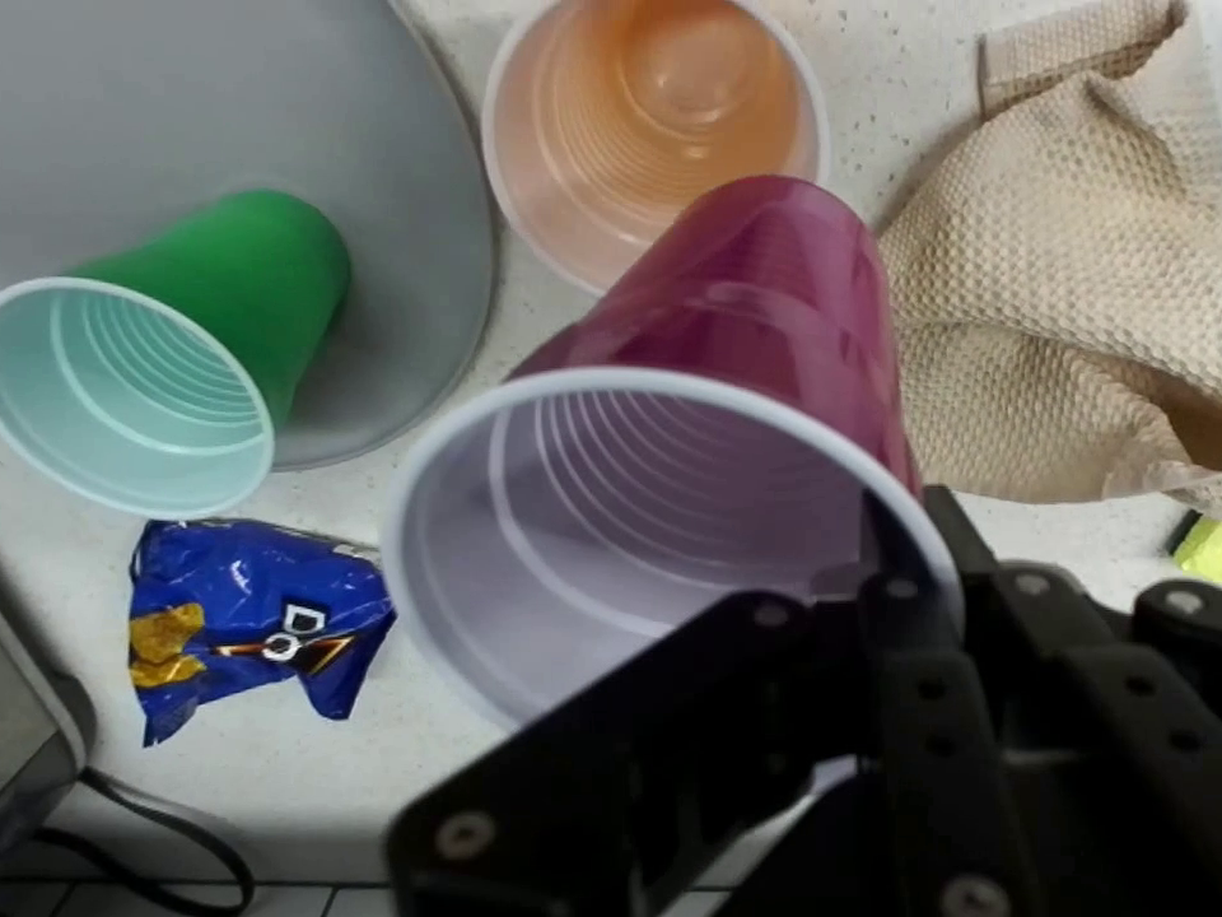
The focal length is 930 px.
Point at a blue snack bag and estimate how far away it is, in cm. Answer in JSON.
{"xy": [261, 609], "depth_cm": 47.0}
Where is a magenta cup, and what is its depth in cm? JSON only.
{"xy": [640, 485], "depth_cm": 20.1}
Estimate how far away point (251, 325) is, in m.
0.303
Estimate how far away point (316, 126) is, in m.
0.358
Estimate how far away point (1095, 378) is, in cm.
35.6
